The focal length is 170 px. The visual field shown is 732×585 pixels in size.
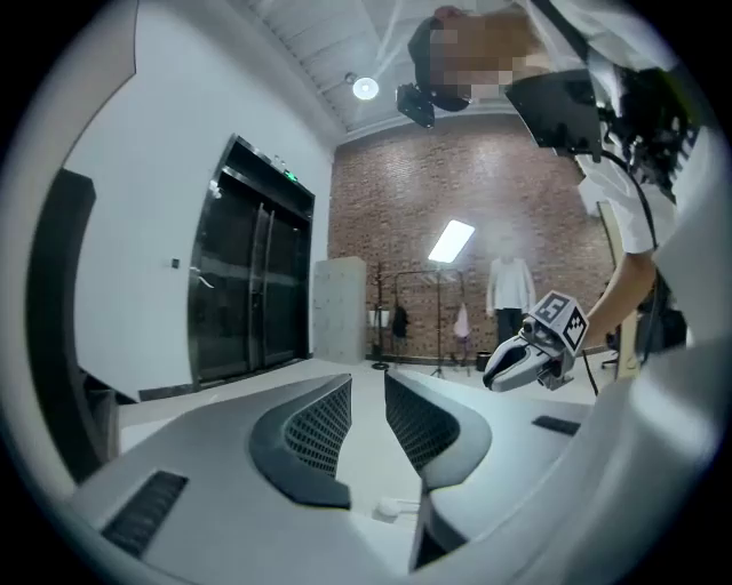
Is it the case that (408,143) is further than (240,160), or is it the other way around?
(408,143)

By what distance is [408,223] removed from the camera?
301.5 cm

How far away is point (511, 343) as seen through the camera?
9.90 inches

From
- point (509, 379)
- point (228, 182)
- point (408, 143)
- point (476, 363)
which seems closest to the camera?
point (509, 379)

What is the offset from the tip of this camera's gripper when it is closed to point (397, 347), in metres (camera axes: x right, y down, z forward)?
(0.496, 0.952, 2.689)

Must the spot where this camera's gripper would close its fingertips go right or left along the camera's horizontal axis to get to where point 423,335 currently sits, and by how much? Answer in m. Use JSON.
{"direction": "right", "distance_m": 0.918}

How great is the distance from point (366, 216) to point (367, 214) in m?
0.054

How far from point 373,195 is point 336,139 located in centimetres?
245.3

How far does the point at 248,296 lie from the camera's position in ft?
7.020

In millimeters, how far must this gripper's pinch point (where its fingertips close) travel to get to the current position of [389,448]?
1299

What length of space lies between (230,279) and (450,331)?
10.730 ft

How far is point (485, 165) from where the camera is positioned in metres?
2.524

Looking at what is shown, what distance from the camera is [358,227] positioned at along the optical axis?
3412mm

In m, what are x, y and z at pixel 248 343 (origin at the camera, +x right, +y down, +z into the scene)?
(-1.647, 0.765, 2.066)

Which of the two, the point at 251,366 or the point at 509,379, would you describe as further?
the point at 251,366

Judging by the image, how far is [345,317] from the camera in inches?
112.02

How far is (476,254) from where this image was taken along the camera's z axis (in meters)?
2.519

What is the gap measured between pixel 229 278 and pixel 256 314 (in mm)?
657

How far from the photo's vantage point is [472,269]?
8.286 feet

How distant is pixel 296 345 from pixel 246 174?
294.8cm

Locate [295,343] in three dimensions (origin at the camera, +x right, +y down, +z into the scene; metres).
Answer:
(-1.309, 1.004, 2.939)

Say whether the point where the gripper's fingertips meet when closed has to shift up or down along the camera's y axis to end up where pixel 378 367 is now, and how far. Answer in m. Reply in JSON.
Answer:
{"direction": "down", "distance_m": 1.202}

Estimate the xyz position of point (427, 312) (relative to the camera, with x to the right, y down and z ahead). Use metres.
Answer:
(0.980, 0.396, 2.739)

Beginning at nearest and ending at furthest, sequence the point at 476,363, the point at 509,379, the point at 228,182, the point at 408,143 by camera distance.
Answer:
the point at 509,379, the point at 228,182, the point at 476,363, the point at 408,143

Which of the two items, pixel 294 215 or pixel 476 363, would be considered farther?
pixel 294 215

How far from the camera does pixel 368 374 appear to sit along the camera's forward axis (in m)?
2.343

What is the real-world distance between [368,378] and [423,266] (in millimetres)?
1964
